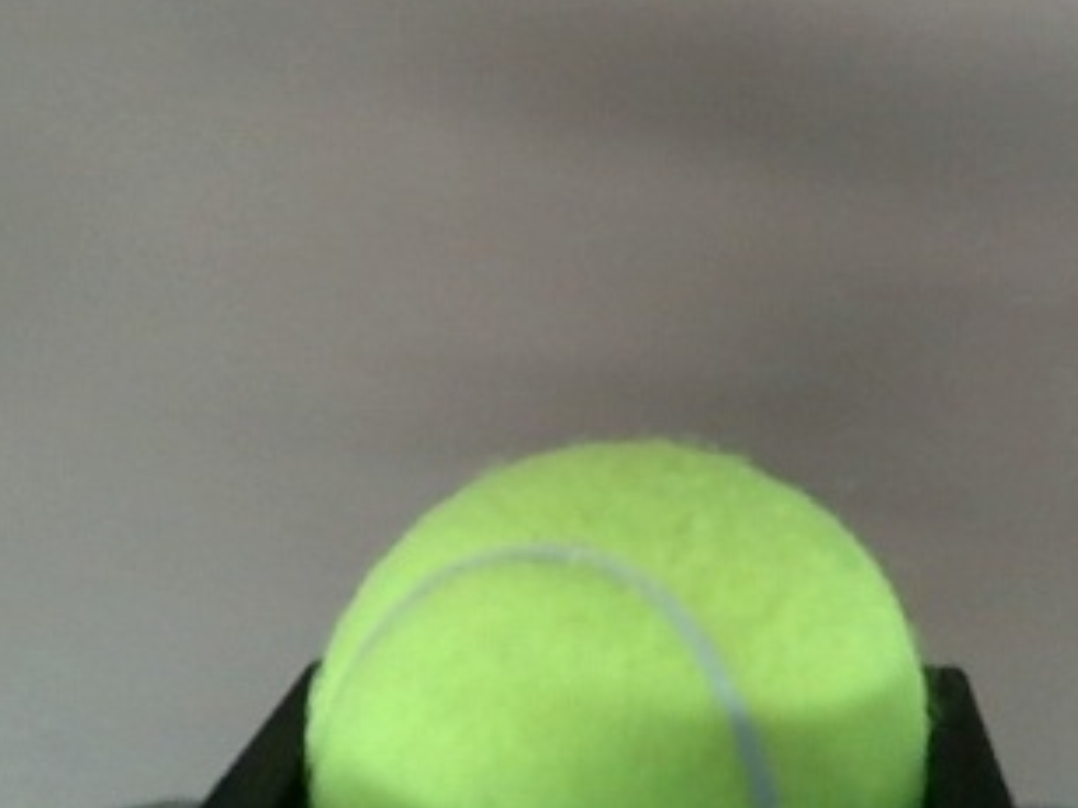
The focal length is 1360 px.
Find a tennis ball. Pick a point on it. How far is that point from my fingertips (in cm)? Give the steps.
Where the fingertips would meet: pixel (644, 729), depth ≈ 16.4 cm
Tennis ball: pixel (621, 711), depth ≈ 11.2 cm
Ahead = object depth - fingertip depth = 11.2 - 16.4 = -5.2 cm
Right of the fingertips ≈ 0.1 cm
Down from the fingertips ≈ -2.0 cm
Distance = √(ahead² + right² + down²) = √((-5.2)² + 0.1² + (-2.0)²) = 5.6 cm
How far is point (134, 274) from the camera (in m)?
0.309
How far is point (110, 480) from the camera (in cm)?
32.7
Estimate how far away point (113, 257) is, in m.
0.306
